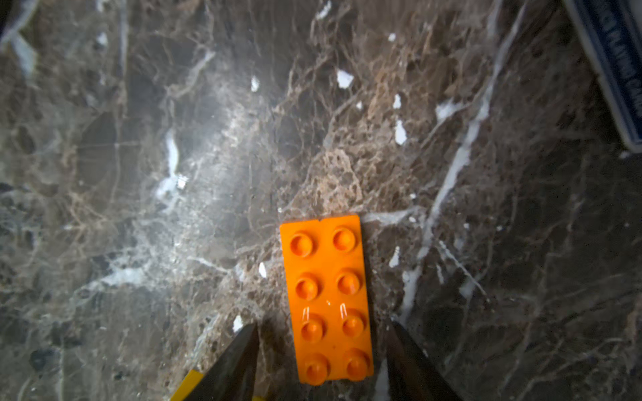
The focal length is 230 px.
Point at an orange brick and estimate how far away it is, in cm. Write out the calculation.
Location: (322, 245)
Edge pixels: (319, 220), (337, 379)
Span in the image = sqrt((337 - 319)^2 + (379 - 220)^2) = 160 px
True span ≈ 6.2 cm
Distance from the camera = focal length * true span / span in the image = 230 * 6.2 / 160 = 8.9 cm
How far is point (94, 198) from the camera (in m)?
0.098
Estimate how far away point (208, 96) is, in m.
0.093
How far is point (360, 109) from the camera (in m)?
0.093
